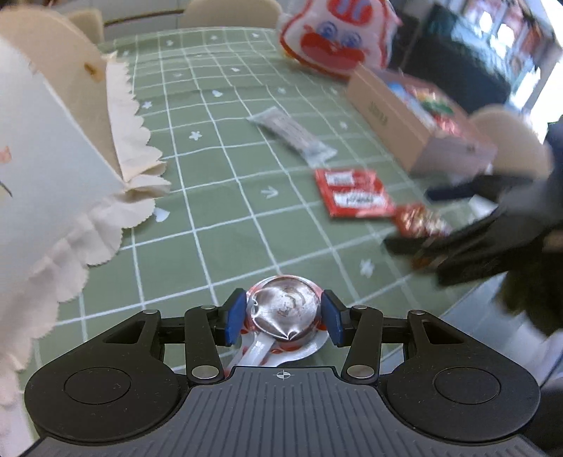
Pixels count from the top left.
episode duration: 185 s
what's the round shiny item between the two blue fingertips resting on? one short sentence It's resting on the green tablecloth.
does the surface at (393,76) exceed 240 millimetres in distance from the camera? Yes.
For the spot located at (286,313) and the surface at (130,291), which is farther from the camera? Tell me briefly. It's the surface at (130,291).
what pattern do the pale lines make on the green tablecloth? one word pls Grid
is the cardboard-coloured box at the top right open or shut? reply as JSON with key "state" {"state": "open"}
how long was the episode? 185 s
